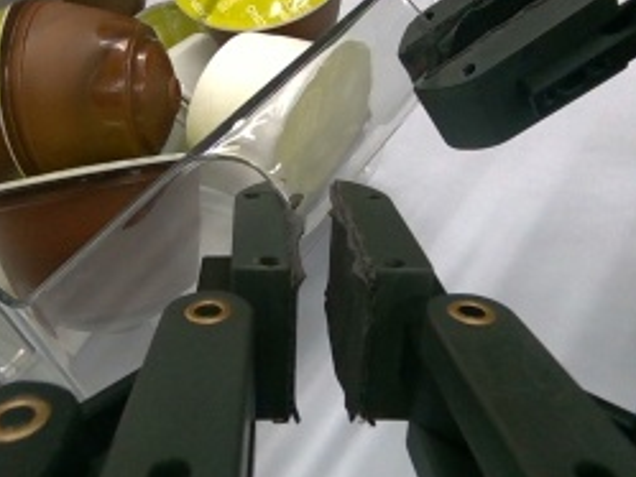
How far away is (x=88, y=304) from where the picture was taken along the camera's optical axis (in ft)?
0.270

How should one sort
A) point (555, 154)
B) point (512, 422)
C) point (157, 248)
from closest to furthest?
point (512, 422), point (157, 248), point (555, 154)

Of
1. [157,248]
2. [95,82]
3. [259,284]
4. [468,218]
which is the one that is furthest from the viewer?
[468,218]

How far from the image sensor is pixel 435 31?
0.130 m

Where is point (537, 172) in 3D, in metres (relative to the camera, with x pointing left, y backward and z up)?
(-0.093, -0.245, 0.028)

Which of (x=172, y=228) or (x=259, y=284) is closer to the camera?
(x=259, y=284)

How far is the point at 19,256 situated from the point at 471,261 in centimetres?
16.0

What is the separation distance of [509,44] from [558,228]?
132 mm

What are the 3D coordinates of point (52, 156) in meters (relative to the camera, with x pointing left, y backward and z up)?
(0.058, -0.116, 0.018)

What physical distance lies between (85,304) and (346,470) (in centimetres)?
11.0

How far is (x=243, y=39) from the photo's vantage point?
0.132 meters

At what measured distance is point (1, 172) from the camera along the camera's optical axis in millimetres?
119

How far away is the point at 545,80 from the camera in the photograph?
0.374 feet

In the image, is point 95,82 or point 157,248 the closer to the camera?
point 157,248

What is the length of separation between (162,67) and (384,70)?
0.059m

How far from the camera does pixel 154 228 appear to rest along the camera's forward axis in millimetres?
91

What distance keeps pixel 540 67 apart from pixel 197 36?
0.281 feet

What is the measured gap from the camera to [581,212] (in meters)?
0.234

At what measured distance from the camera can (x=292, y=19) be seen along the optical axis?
0.137m

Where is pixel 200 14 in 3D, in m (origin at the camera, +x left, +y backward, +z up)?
(0.031, -0.145, 0.060)

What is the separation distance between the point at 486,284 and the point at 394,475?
0.078 metres

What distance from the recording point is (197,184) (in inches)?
3.87

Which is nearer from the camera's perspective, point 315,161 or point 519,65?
point 519,65
